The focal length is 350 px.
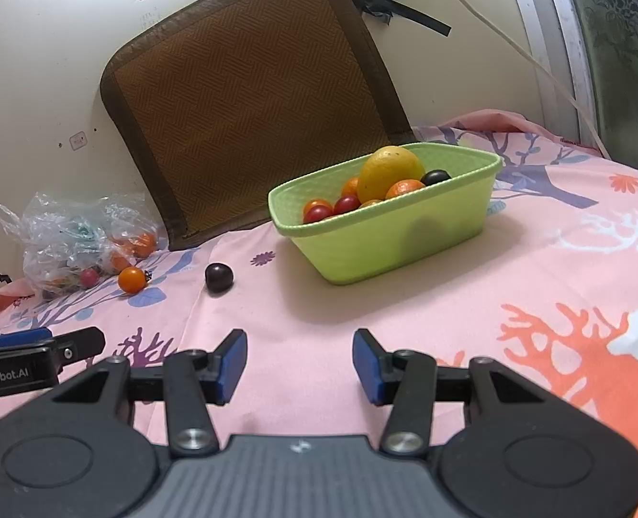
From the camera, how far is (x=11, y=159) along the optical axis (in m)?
0.446

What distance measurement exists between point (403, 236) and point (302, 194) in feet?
0.521

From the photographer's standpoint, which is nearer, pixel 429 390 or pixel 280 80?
pixel 429 390

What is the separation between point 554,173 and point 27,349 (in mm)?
431

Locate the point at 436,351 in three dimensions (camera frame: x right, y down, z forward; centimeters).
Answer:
(5.8, 4.6, 16.5)

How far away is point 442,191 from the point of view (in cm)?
20.7

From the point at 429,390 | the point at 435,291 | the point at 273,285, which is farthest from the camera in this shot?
the point at 273,285

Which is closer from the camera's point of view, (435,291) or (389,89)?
(435,291)

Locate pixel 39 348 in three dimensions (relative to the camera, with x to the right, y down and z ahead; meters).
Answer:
(-0.145, 0.048, 0.140)

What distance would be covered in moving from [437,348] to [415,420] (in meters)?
0.110

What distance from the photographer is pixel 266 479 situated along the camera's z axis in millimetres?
48

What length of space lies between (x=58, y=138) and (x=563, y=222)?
2.202ft

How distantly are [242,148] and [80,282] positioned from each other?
1.017 feet

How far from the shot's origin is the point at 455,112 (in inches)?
18.93

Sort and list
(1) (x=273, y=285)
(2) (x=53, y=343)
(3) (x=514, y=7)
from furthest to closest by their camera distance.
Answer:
(3) (x=514, y=7) > (1) (x=273, y=285) > (2) (x=53, y=343)

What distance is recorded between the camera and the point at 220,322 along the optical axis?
244 mm

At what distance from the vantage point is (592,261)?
172mm

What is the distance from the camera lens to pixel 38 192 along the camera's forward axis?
45.8 cm

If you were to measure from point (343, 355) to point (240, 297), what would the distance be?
120 millimetres

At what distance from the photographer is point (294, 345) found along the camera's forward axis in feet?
0.668

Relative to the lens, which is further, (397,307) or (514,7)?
(514,7)

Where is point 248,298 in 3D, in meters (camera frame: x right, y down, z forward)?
(-0.054, 0.030, 0.271)

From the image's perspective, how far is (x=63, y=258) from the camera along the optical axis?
1.368 ft
